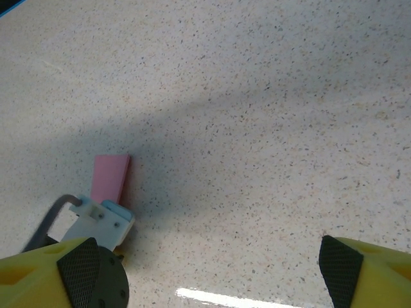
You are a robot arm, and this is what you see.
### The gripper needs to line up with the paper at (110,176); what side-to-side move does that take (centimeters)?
left by 15 cm

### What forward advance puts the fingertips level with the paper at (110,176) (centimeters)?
26 cm

